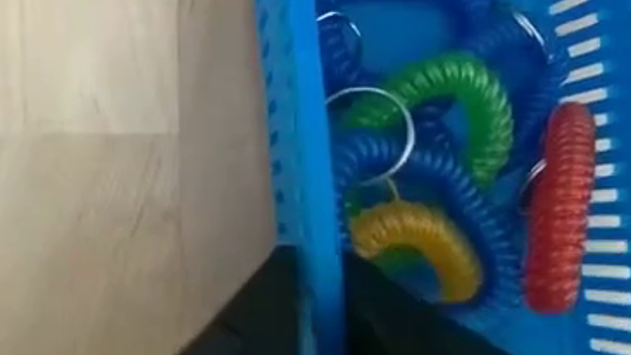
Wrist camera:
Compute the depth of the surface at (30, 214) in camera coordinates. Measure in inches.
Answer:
4.8in.
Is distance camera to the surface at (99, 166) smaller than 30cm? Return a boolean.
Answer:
True
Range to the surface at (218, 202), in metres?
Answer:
0.139m.
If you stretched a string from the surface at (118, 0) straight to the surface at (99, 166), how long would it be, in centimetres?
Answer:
4.1cm.
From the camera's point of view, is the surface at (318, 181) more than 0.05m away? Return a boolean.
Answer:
True
